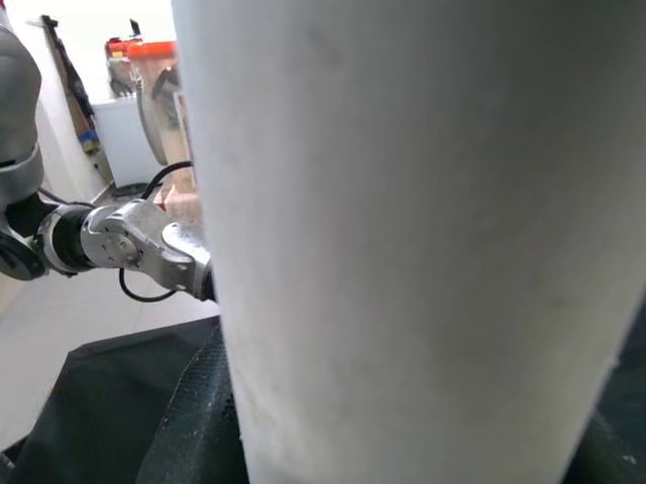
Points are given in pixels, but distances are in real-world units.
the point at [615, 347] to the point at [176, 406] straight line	0.07 m
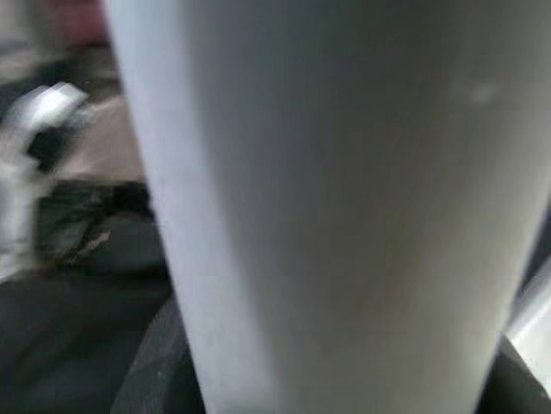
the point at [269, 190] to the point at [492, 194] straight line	0.03 m
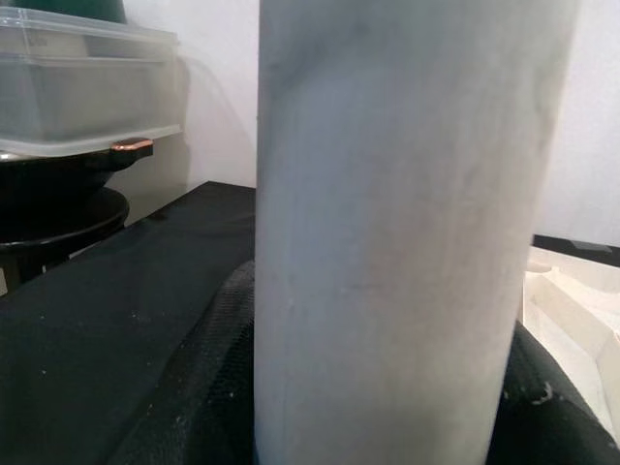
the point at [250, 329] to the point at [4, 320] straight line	0.33 m
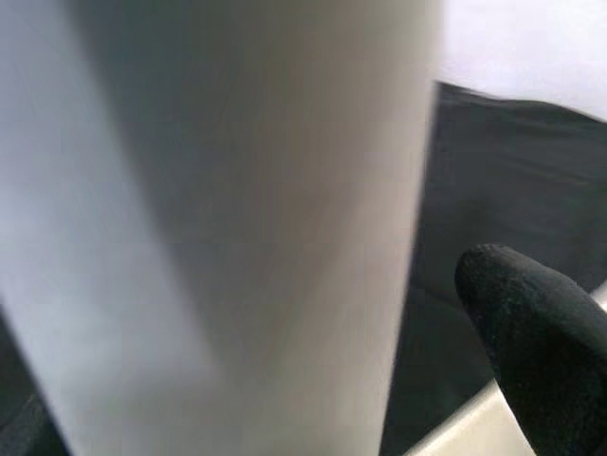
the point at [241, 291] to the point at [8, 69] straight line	0.09 m
